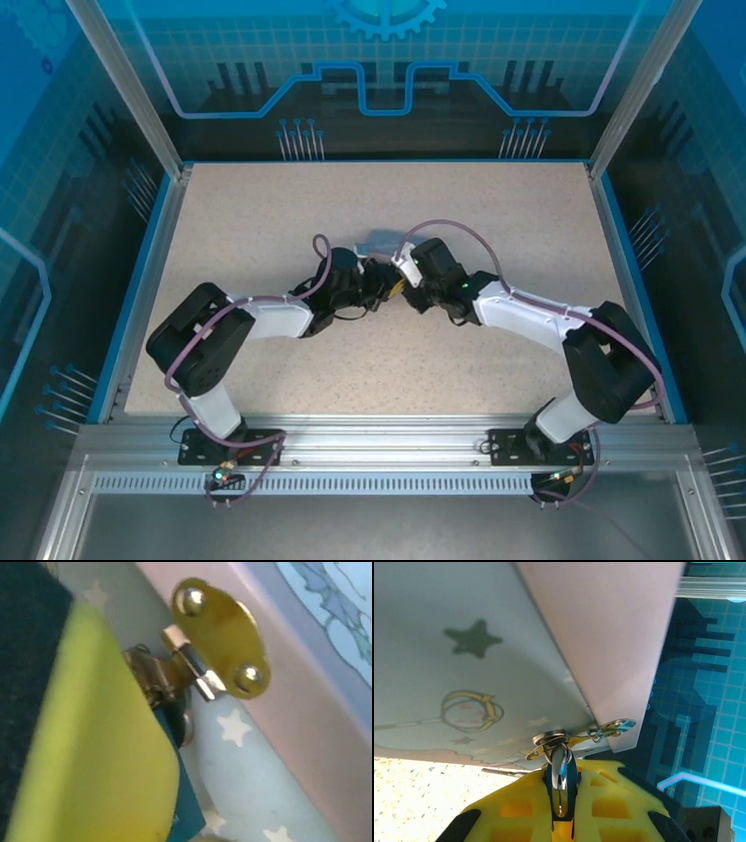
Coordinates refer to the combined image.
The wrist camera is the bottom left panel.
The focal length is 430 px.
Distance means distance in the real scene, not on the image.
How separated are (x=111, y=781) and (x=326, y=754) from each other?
34 millimetres

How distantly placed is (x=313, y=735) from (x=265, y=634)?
17 mm

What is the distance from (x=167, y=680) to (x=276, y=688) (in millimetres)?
22

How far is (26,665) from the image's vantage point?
1.72 inches

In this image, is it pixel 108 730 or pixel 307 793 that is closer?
pixel 108 730

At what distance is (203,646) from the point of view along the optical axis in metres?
0.068

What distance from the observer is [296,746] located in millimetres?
68

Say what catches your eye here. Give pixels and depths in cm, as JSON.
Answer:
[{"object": "hasp", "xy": [217, 642], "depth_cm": 6.7}]

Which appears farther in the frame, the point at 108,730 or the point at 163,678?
the point at 163,678

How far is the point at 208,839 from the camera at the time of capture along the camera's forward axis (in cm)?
9.1

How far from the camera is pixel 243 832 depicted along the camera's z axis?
0.281 feet

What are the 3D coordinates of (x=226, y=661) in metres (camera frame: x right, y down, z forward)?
(0.006, -0.006, 0.067)

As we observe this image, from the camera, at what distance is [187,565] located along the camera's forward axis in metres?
0.067

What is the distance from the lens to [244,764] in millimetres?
82

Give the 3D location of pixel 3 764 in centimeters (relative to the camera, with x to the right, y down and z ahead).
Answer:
(-1.8, 0.6, 4.0)

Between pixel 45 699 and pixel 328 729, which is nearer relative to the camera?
pixel 45 699

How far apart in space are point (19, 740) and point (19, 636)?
1.1 cm

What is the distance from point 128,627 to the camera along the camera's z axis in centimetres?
9.3
